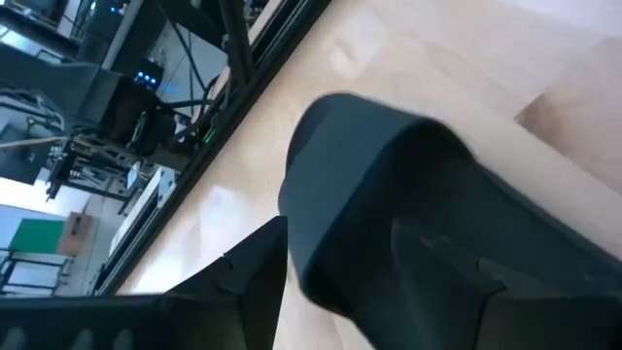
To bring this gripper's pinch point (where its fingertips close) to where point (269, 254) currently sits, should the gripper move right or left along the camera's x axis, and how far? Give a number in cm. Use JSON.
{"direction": "left", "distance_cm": 2.1}

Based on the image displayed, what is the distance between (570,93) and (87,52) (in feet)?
3.019

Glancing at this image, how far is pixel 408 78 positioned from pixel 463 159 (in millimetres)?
87

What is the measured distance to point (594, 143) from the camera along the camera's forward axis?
116 mm

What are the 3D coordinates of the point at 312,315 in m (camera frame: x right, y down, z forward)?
(-0.001, 0.083, 0.190)

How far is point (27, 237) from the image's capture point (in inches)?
134.38

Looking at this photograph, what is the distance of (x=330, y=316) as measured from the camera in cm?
18.0

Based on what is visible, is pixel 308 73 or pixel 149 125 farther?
pixel 149 125

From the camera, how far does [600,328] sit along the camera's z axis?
3.8cm

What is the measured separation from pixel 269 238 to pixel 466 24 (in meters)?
0.170

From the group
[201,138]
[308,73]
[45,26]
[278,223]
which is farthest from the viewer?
[45,26]

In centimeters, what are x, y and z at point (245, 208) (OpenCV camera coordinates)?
(-6.5, 2.9, 30.0)

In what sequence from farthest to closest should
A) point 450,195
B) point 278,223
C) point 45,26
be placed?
point 45,26
point 450,195
point 278,223

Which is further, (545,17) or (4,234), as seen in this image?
(4,234)

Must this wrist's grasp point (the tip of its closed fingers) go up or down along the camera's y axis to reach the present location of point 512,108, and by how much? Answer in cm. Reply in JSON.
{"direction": "up", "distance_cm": 5.1}

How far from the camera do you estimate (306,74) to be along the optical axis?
0.298m

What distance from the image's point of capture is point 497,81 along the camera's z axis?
0.498ft

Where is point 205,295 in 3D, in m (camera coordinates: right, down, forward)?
(-0.019, 0.021, 0.056)

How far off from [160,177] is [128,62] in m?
0.455

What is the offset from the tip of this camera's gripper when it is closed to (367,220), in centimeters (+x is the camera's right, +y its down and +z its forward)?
(1.4, 0.0, 3.1)

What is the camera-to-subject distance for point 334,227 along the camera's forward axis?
138 millimetres

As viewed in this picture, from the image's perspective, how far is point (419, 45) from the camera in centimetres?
19.9

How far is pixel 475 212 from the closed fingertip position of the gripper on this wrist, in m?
0.052

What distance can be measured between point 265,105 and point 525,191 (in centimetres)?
27.2

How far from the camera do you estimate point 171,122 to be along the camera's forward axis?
40.9 cm

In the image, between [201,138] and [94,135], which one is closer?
[94,135]

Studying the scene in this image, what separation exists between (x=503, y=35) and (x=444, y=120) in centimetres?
5.0
